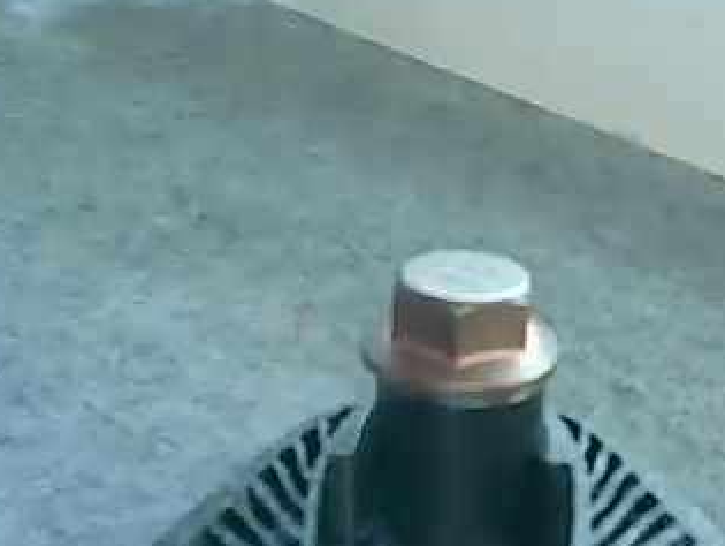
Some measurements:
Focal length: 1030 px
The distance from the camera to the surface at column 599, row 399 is 362 mm.
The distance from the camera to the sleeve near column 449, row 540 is 114 mm.
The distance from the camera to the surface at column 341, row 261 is 418 mm.
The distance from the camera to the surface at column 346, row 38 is 590 mm.
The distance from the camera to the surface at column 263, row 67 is 549 mm.
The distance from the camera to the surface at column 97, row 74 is 530 mm.
